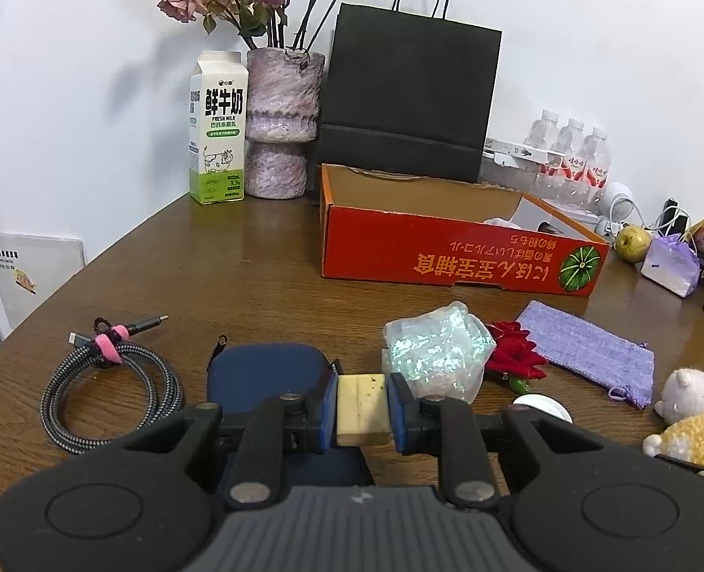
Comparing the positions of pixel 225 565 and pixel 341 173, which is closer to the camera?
pixel 225 565

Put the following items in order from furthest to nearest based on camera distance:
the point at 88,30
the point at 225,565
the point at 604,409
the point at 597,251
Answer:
1. the point at 88,30
2. the point at 597,251
3. the point at 604,409
4. the point at 225,565

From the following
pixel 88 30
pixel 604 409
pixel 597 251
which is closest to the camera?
pixel 604 409

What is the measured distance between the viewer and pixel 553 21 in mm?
532

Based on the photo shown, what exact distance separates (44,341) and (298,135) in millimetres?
451

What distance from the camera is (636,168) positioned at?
2.135 feet

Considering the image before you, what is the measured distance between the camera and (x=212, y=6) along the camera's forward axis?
414 mm

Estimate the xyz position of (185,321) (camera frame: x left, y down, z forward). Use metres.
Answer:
(0.129, 0.028, 0.276)

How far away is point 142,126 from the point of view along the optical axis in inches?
25.28

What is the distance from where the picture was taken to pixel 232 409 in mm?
172

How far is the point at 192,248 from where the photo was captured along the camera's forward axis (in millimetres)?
399

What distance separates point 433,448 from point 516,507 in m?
0.043

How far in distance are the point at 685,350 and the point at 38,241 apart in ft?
4.216

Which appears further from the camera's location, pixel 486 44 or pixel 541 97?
pixel 541 97

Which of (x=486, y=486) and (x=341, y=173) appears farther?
(x=341, y=173)

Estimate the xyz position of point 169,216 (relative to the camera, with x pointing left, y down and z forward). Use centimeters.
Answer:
(25.4, -9.6, 48.3)

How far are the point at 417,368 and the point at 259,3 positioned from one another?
51.6 centimetres

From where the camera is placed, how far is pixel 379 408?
4.85 inches

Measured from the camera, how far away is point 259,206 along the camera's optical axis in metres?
0.558

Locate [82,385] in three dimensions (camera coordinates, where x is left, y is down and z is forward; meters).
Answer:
(0.173, 0.063, 0.194)

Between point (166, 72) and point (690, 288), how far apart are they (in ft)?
3.367

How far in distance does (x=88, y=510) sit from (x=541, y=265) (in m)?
0.419

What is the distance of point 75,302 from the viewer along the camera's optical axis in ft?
0.895
